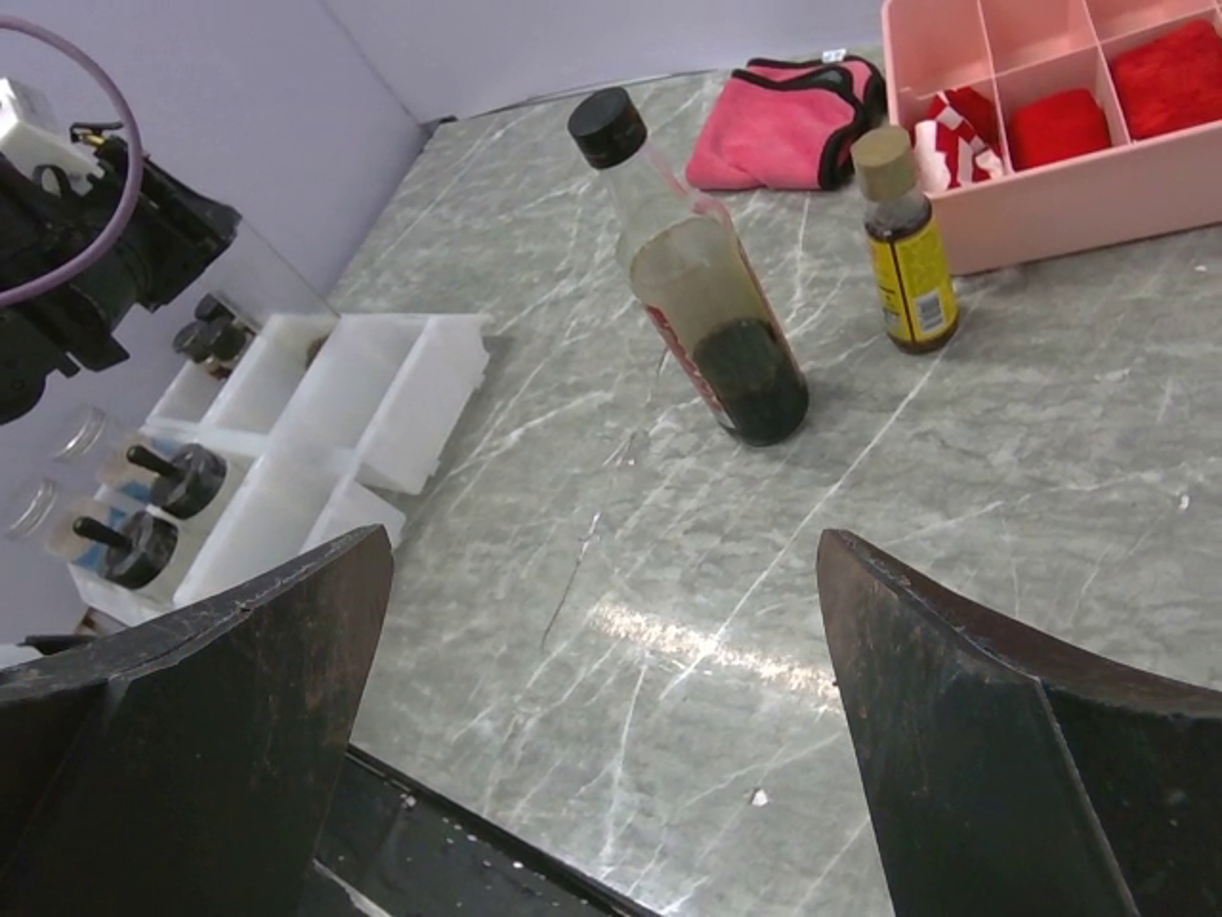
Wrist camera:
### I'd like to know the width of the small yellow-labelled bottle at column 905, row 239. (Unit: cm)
3.7 cm wide.

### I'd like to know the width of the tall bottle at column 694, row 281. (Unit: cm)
6.0 cm wide.

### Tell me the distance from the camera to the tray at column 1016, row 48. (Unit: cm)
The camera is 57.1 cm from the tray at column 1016, row 48.

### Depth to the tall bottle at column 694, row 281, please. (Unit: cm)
It's roughly 38.4 cm from the lens.

